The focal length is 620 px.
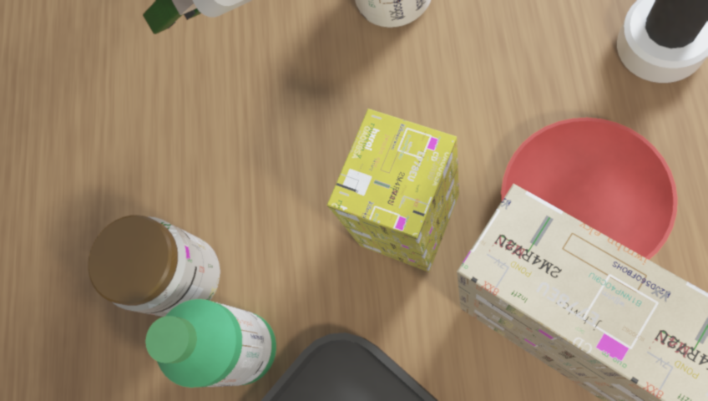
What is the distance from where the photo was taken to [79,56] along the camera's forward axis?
65.5 cm

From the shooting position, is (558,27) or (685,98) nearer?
(685,98)

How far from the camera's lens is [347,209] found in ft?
1.35

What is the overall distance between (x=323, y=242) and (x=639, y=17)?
0.33 metres

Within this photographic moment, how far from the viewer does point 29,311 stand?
586 mm

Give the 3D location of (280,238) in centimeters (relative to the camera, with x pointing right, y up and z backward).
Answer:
(-6.7, -3.4, -56.2)

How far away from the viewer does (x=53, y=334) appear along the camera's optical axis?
0.58m

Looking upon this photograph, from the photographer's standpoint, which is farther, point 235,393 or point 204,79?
point 204,79

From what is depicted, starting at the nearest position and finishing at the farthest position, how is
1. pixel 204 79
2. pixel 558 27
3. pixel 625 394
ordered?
1. pixel 625 394
2. pixel 558 27
3. pixel 204 79

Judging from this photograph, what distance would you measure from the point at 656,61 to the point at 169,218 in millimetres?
451

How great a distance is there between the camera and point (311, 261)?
0.55 metres

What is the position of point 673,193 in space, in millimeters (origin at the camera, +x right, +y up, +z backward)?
(250, 6, -485)

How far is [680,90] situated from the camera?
0.54 meters

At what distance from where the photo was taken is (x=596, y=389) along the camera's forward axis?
0.44 metres

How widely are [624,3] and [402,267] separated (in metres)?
0.32

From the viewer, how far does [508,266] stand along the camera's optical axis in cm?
32.6

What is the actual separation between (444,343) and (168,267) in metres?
0.23
